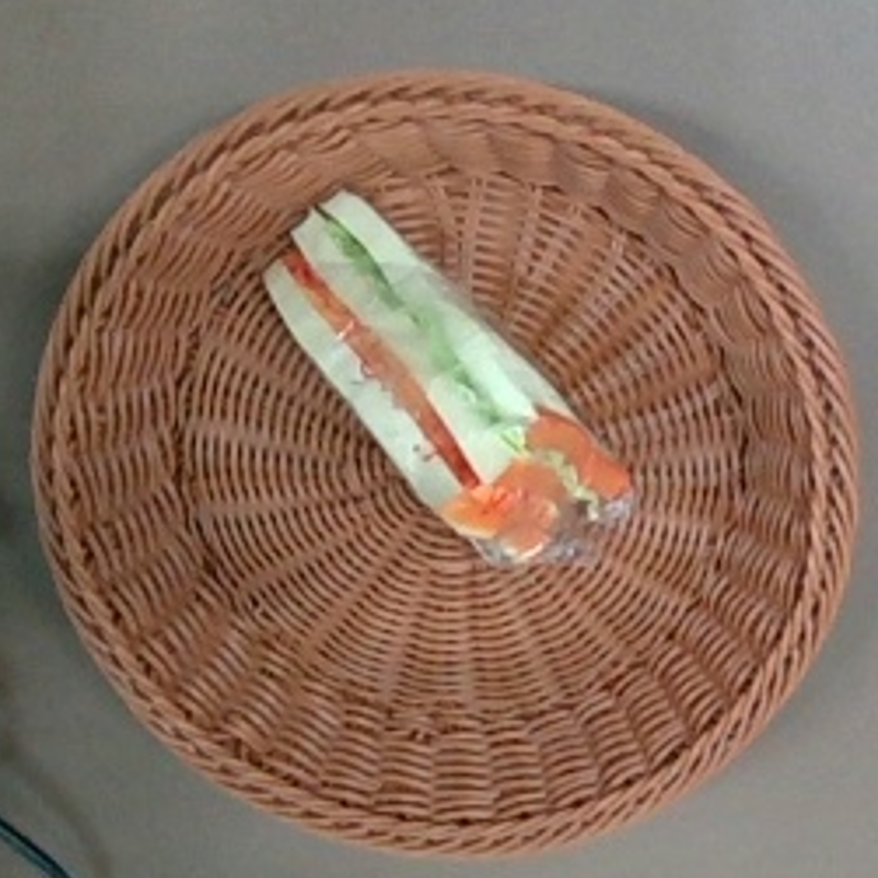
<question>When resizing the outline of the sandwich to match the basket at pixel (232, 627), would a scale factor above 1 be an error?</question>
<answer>No.</answer>
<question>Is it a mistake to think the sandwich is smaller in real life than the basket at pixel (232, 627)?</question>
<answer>No.</answer>
